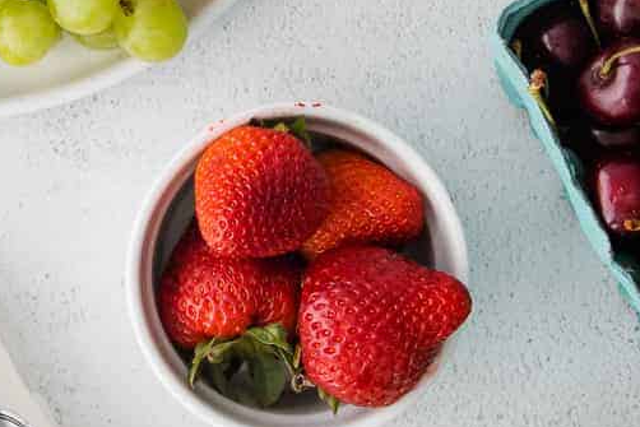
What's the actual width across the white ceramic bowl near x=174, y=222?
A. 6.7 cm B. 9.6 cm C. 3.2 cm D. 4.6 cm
B
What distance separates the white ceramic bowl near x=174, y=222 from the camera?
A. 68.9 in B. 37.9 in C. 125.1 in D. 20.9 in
D
